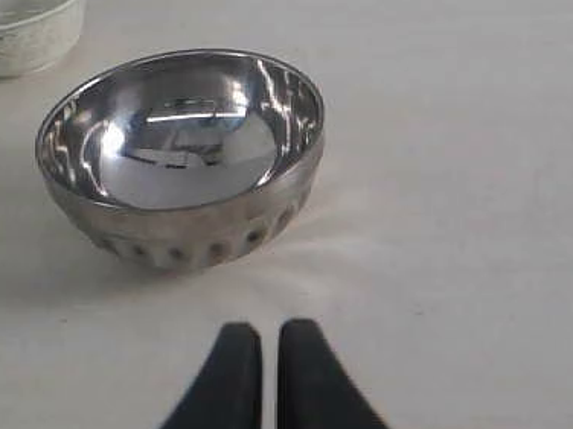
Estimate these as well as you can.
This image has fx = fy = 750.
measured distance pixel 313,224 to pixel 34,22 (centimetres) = 23.6
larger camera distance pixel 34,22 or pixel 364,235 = pixel 34,22
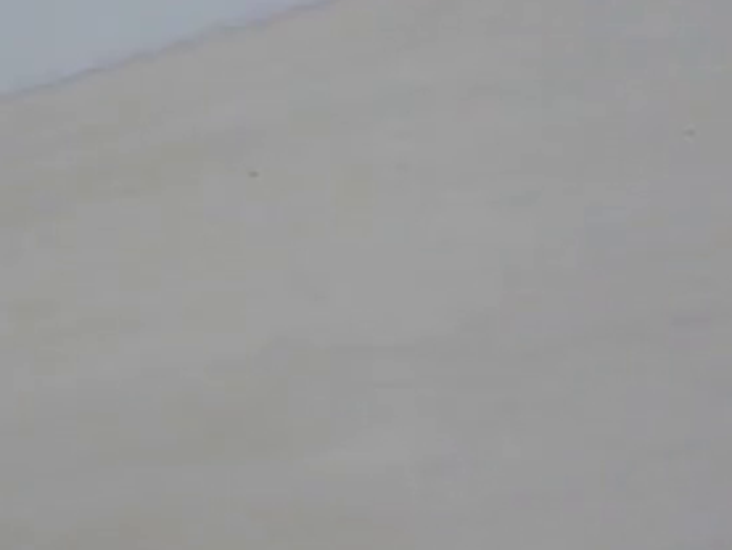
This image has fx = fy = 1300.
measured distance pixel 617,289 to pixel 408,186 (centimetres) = 10.6
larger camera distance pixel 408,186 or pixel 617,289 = pixel 408,186
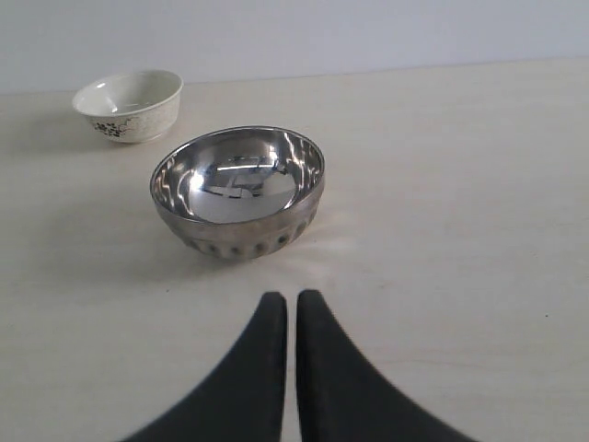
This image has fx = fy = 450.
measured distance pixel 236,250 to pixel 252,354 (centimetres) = 23.7
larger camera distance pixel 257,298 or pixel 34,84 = pixel 34,84
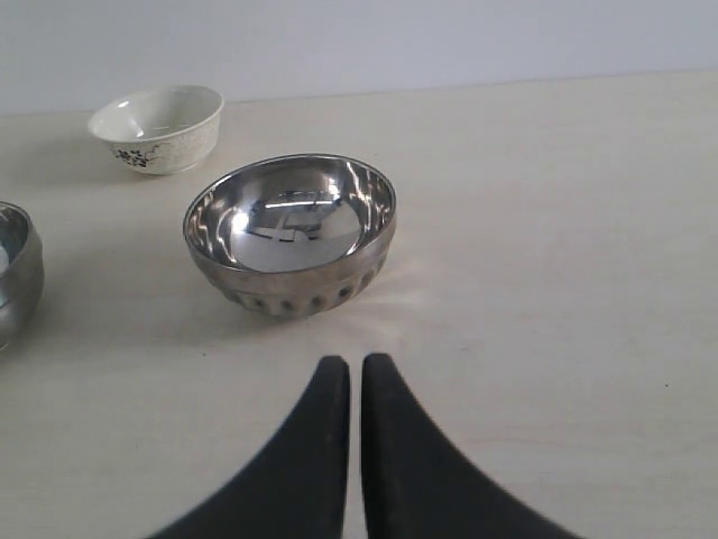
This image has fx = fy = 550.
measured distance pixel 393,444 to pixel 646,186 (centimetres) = 44.7
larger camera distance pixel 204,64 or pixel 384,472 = pixel 204,64
